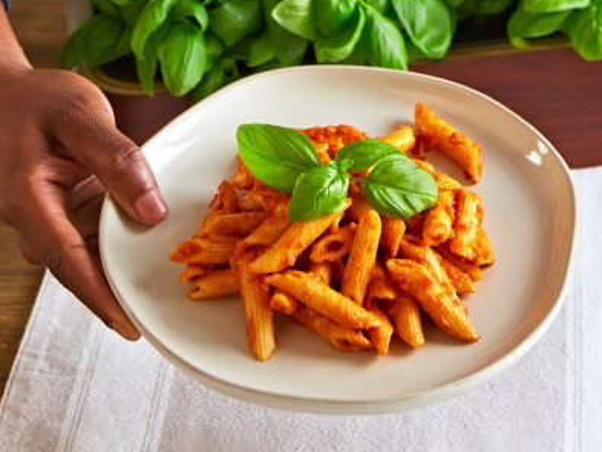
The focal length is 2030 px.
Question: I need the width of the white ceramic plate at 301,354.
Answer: 23.2cm, roughly.

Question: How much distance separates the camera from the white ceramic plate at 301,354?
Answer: Depth: 95.6cm.

